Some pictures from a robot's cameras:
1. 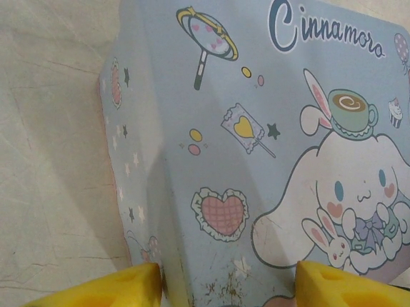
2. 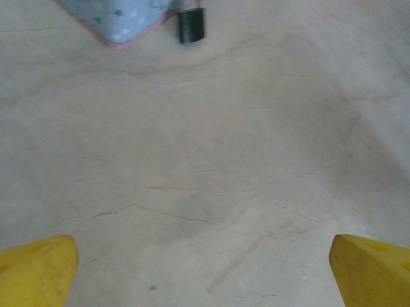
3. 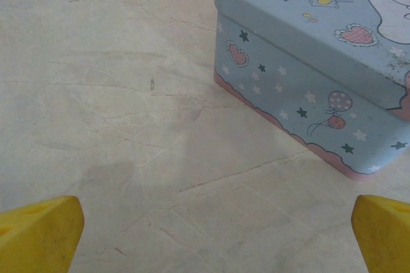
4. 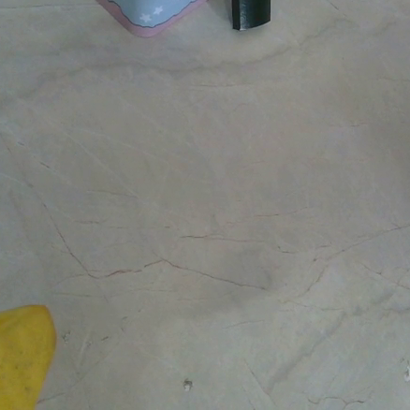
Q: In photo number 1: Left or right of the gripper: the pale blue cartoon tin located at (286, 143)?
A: Right.
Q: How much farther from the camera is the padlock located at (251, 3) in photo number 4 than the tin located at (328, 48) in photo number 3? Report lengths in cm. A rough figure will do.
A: 13 cm.
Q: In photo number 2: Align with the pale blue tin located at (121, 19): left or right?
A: Left.
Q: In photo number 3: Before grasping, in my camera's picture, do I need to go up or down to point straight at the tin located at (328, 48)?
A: Up.
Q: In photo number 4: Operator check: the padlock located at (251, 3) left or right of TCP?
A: Right.
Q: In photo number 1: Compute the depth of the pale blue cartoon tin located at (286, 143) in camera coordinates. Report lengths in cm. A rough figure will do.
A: 10 cm.
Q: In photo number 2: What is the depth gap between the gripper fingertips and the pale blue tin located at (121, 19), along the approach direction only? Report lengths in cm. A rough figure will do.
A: 15 cm.
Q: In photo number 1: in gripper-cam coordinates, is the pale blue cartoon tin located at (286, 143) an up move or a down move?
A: Up.
